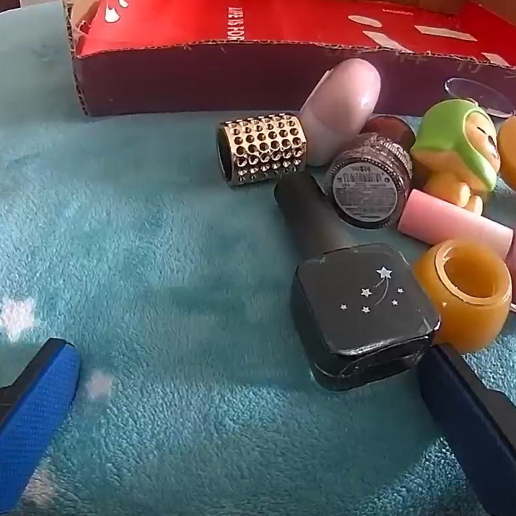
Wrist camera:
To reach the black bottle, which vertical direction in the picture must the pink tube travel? down
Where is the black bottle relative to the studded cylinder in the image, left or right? right
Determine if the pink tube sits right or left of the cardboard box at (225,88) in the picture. right
